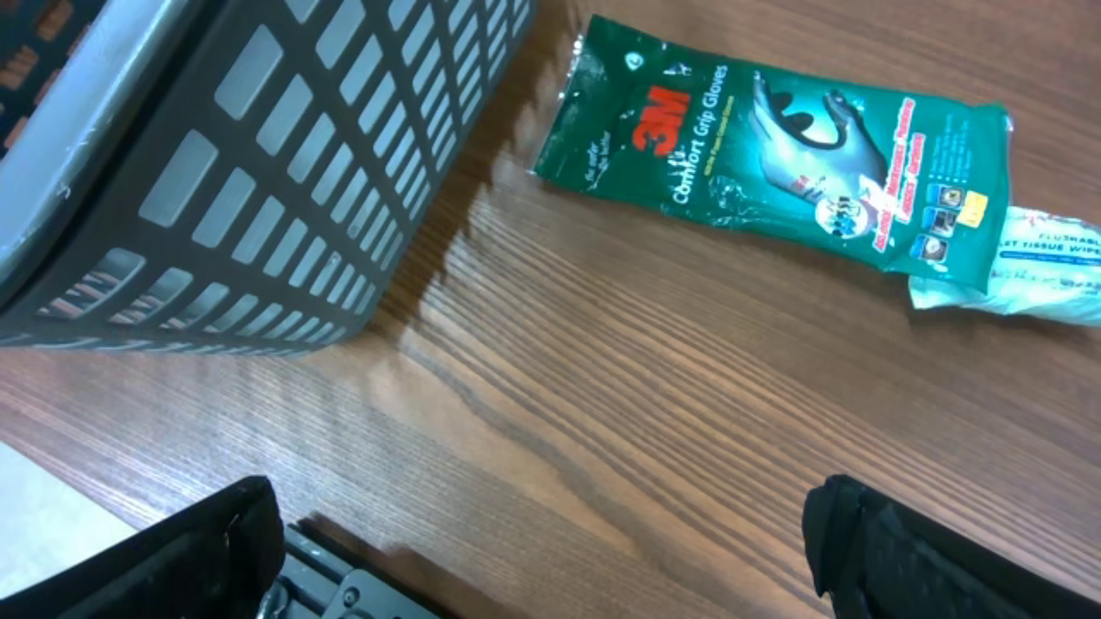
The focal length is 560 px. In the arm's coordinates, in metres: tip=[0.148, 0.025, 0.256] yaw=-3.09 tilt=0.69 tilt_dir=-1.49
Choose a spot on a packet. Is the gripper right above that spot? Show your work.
Packet: at (850, 169)
Where the gripper would land: (560, 462)
Offset right in the picture ≈ 0.194 m
Offset up in the picture ≈ 0.191 m
Picture right, in the arm's axes = (cos(yaw), sin(yaw)) = (cos(-3.09), sin(-3.09)) = (-0.999, -0.052)
Picture up, in the arm's axes = (-sin(yaw), cos(yaw)) = (0.052, -0.999)
Move = offset right × picture right + offset up × picture up = 0.194 × (-0.999, -0.052) + 0.191 × (0.052, -0.999) = (-0.184, -0.201) m
New position = tip + move = (0.148, 0.025) + (-0.184, -0.201) = (-0.036, -0.176) m
Distance to move = √((-0.184)² + (-0.201)²) = 0.273 m
Lined up (within 0.02 m)? 0.273 ≥ 0.02, so no
